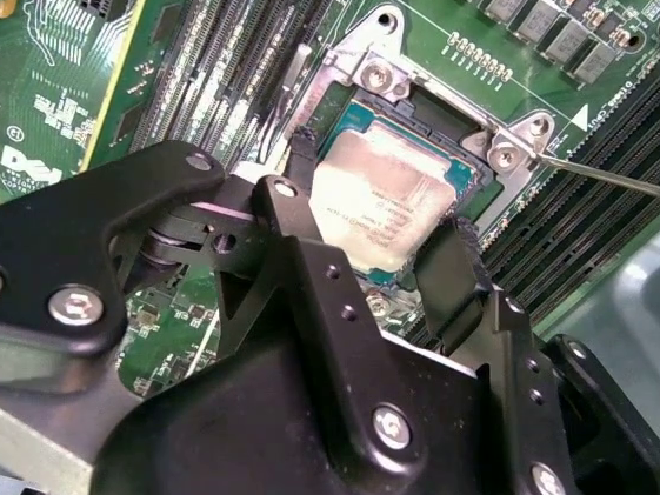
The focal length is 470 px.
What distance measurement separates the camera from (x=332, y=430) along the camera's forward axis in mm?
63

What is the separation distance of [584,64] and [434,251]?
0.067 meters

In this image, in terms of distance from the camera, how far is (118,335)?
62 mm

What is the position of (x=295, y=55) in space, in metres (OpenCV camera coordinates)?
(-0.010, -0.054, 0.130)

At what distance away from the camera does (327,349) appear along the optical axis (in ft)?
0.228

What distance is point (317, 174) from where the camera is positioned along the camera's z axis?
0.141 m

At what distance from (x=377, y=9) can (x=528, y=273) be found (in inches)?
4.13

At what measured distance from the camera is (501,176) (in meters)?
0.148

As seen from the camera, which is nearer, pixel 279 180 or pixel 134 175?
pixel 134 175

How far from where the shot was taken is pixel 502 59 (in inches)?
5.10

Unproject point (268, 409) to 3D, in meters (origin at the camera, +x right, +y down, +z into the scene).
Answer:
(-0.008, 0.022, 0.064)

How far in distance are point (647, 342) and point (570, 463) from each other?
0.320 ft

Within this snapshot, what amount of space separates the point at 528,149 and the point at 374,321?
9.0 centimetres

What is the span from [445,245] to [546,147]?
45 millimetres

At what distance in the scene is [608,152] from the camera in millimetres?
141

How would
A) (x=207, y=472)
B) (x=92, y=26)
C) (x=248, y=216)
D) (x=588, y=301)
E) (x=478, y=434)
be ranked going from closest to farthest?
(x=207, y=472) < (x=478, y=434) < (x=248, y=216) < (x=92, y=26) < (x=588, y=301)

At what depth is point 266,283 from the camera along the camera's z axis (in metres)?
0.094

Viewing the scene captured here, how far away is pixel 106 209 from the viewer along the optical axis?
78 mm

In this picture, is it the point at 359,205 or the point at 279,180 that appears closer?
the point at 279,180

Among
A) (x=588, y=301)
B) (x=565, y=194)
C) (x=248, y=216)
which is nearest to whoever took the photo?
(x=248, y=216)

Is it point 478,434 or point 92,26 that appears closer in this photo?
point 478,434

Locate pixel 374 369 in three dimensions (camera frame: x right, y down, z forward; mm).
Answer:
(7, 18, 70)

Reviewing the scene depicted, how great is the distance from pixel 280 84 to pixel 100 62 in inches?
2.08
